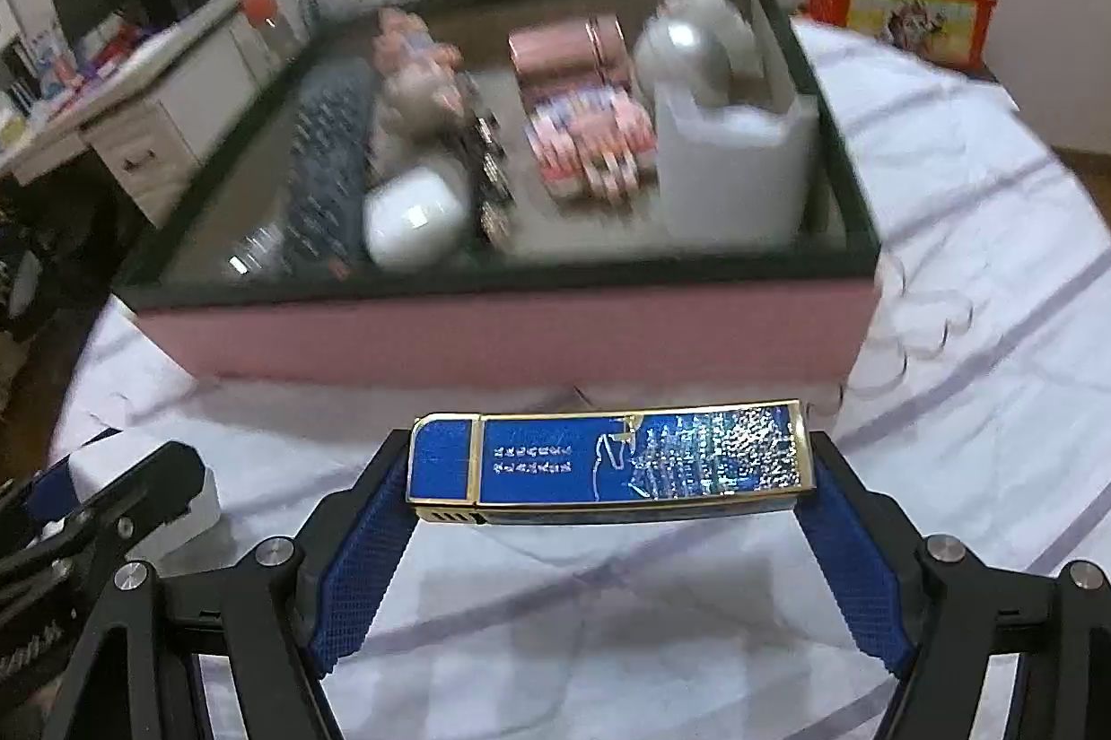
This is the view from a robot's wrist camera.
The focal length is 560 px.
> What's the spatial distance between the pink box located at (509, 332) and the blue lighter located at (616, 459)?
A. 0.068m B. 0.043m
A.
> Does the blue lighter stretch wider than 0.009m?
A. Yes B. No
A.
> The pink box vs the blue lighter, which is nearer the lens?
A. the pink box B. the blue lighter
B.
